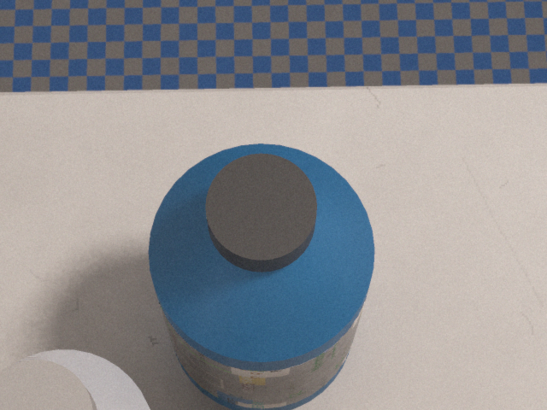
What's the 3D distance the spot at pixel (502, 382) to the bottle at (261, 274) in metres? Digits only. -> 0.158
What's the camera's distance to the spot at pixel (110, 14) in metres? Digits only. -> 1.456
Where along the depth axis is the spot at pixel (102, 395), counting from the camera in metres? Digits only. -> 0.378
